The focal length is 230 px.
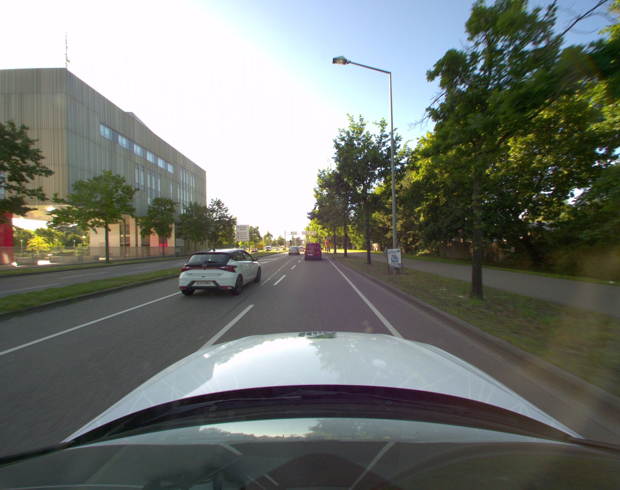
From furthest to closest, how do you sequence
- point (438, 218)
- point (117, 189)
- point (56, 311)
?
point (117, 189) > point (438, 218) > point (56, 311)

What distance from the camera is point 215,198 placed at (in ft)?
177

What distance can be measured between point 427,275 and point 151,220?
128 ft

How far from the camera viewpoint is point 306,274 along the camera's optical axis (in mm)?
12084

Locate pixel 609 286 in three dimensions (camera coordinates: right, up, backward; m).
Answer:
(8.01, -1.15, -6.30)

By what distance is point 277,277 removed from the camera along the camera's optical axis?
35.6 ft

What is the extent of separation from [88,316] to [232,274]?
3.13 m

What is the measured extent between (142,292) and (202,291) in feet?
10.7

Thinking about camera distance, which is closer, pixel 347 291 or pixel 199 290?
pixel 199 290

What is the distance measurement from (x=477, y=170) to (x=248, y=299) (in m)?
6.61

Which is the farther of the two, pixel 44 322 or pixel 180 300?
pixel 180 300

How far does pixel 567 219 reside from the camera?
1189 centimetres

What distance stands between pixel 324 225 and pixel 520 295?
39.0 m

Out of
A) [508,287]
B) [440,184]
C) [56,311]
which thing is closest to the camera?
[56,311]

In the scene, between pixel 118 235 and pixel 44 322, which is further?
pixel 118 235

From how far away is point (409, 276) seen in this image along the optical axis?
9.44 metres

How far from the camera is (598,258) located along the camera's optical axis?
1065 cm

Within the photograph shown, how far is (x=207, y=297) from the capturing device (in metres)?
6.79

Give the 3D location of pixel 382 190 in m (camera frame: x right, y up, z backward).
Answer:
(4.57, 3.49, -15.57)

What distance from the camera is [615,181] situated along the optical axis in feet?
22.6

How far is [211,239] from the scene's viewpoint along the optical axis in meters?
51.6

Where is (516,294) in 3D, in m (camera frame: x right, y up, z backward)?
(4.82, -1.20, -5.52)

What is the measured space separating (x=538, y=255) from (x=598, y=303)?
561 inches
